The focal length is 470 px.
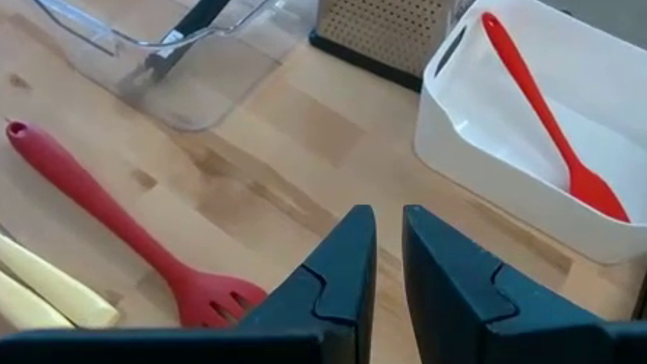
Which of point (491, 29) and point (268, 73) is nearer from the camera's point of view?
point (491, 29)

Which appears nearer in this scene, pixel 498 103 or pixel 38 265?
pixel 38 265

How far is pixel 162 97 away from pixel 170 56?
0.141 ft

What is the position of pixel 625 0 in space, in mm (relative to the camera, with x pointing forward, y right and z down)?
(1748, 1195, -714)

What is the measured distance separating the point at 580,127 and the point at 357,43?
0.20m

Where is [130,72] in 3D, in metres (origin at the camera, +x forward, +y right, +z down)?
(0.400, -0.160, -0.092)

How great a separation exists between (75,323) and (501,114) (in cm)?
33.6

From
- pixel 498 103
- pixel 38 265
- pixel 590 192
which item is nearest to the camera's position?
pixel 38 265

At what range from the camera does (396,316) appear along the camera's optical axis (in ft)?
1.02

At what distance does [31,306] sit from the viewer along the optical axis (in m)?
0.30

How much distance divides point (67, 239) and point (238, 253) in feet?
0.37

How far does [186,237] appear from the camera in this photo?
0.33 m

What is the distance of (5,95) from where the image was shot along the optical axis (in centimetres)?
38.3

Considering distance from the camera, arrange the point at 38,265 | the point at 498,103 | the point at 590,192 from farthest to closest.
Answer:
the point at 498,103
the point at 590,192
the point at 38,265

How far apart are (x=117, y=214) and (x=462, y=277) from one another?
0.31 m

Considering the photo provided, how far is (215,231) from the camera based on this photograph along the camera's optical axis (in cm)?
33.5

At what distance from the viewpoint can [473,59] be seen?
1.249 ft

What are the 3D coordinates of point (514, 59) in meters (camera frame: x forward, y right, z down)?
(0.359, 0.151, -0.096)

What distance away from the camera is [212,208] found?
343mm

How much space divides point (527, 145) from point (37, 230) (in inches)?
14.26

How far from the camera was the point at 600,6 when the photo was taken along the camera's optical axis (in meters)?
1.72

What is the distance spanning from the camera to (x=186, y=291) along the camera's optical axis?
31.1 cm

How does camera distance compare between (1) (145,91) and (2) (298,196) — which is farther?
(1) (145,91)
